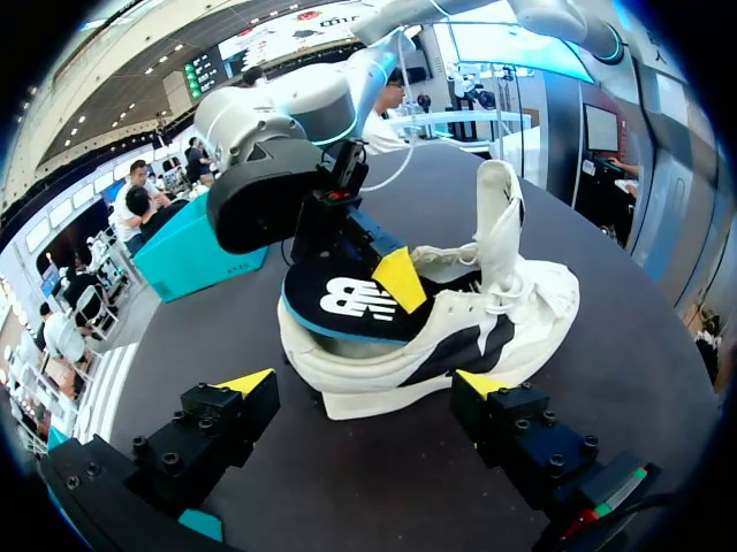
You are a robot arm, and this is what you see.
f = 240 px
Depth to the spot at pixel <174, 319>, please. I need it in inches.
14.9 inches
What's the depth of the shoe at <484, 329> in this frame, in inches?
5.9 inches
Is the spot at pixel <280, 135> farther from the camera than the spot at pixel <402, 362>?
yes
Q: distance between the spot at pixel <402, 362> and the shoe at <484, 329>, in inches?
2.4 inches
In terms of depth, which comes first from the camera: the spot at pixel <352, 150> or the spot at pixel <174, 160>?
the spot at pixel <352, 150>
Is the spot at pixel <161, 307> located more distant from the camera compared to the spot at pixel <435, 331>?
yes
